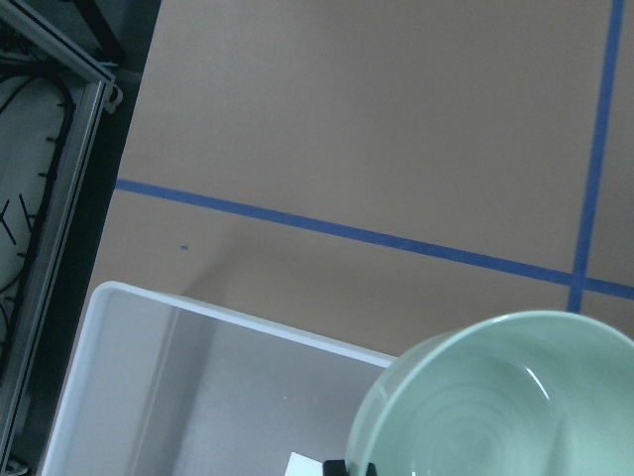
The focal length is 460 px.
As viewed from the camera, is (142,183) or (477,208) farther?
(142,183)

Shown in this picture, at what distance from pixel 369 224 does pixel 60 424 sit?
0.26 metres

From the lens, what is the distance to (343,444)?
36.1 cm

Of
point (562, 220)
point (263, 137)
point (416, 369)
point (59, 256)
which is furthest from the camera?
point (59, 256)

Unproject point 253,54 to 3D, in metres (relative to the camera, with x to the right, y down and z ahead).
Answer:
(-0.058, -0.167, 0.413)

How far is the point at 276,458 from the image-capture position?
1.203ft

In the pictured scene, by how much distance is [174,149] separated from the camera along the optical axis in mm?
411

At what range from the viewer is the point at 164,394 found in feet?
1.26

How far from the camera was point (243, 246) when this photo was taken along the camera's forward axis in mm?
393

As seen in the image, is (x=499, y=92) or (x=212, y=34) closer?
(x=499, y=92)

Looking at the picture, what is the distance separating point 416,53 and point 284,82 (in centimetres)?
11.6

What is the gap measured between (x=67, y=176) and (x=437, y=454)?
4.101 feet

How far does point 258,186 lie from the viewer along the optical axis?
1.304 feet

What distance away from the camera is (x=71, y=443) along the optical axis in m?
0.30

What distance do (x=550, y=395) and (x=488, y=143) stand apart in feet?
0.74

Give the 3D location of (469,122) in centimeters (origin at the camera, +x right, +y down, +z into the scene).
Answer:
(12.5, -9.8, 38.0)

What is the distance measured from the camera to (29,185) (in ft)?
4.02

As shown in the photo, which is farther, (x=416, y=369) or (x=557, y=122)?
(x=557, y=122)

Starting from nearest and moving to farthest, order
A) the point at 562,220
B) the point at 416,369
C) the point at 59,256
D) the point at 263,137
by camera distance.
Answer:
the point at 416,369
the point at 562,220
the point at 263,137
the point at 59,256

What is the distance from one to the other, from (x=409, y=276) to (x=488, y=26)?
22.1 cm

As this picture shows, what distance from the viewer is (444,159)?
1.244ft

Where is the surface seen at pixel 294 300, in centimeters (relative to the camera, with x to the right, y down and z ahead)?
(-1.9, 5.0, 38.2)

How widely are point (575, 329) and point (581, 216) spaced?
204mm
